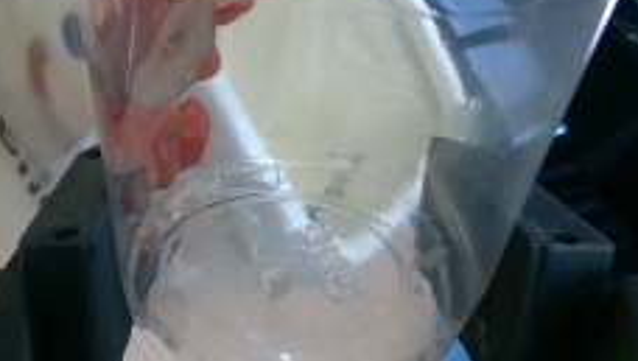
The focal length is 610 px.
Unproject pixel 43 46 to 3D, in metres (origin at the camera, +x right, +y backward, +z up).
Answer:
(-0.086, -0.177, 0.042)

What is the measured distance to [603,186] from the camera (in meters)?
0.895

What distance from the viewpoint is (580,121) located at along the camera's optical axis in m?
0.856

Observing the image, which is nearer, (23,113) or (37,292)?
(37,292)

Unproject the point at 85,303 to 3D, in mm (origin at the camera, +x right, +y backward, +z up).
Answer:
(-28, -70, -15)

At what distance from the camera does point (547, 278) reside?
78 millimetres

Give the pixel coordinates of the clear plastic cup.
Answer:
[300, 130]

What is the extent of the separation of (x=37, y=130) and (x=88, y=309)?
0.142 meters

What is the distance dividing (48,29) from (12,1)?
18 millimetres

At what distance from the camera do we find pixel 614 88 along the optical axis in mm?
799

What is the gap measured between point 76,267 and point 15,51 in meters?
0.145

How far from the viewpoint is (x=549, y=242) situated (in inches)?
3.05

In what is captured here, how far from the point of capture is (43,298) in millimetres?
69

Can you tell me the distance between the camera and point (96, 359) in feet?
0.238

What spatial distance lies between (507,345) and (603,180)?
88.2 cm

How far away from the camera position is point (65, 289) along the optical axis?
69 millimetres
